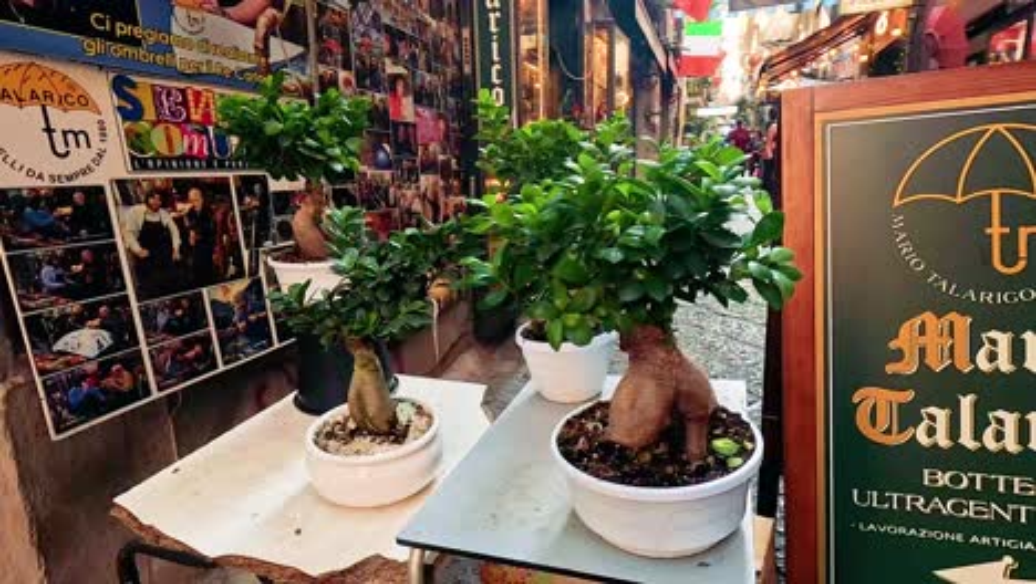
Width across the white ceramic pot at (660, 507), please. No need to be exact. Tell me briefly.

About 180 millimetres.

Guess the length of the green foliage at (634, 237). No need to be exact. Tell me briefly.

Roughly 323 millimetres at its longest.

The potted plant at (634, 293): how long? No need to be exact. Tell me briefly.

Looks like 454 millimetres.

